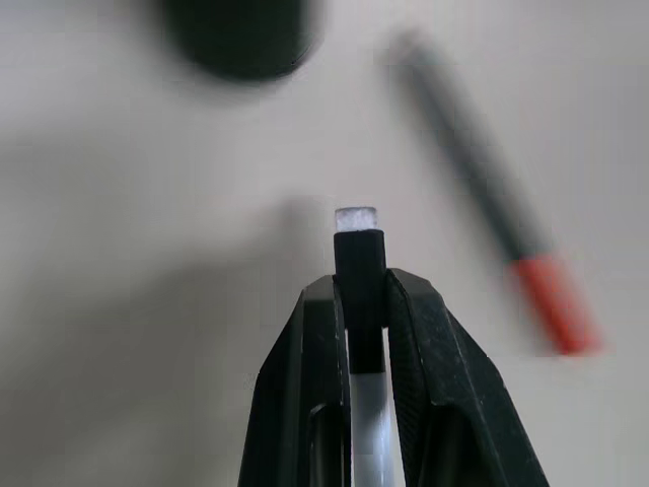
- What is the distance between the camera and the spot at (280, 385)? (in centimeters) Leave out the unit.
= 6.5
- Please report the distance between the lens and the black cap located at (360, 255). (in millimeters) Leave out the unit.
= 97
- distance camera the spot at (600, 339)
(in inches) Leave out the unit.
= 5.7
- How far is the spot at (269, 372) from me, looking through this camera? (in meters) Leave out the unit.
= 0.067
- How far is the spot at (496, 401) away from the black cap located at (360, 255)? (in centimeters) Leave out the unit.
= 4.5
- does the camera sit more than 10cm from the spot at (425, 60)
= Yes
